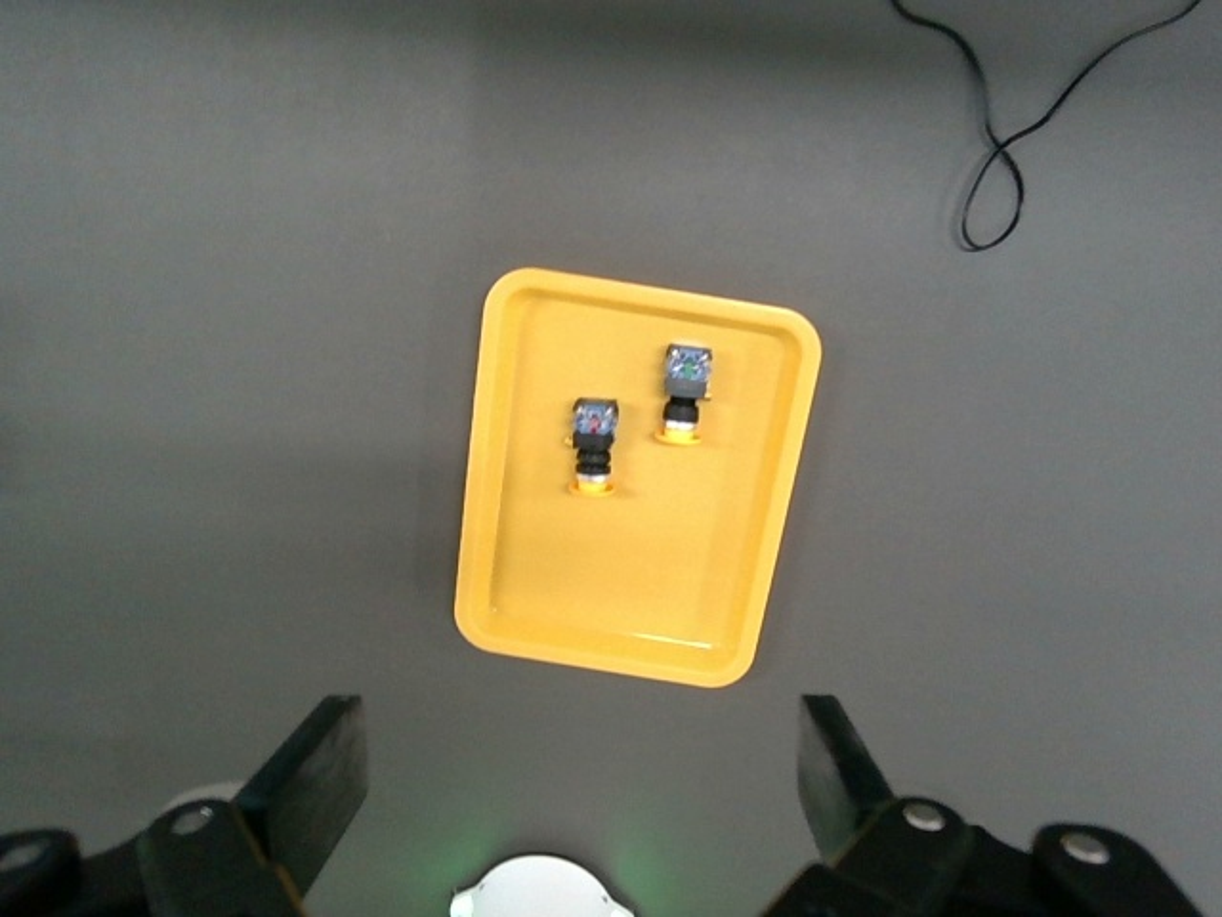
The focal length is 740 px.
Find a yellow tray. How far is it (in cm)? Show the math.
Position in the image: (642, 581)
Edges: (599, 667), (659, 288)
Apparent size = sqrt((659 - 599)^2 + (667 - 288)^2) = 384 px
Actual size ≈ 33.6 cm
Distance from the camera = focal length * actual size / apparent size = 740 * 33.6 / 384 = 64.8 cm
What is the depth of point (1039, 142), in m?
0.55
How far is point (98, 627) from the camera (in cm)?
71.0
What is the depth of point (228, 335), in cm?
62.7
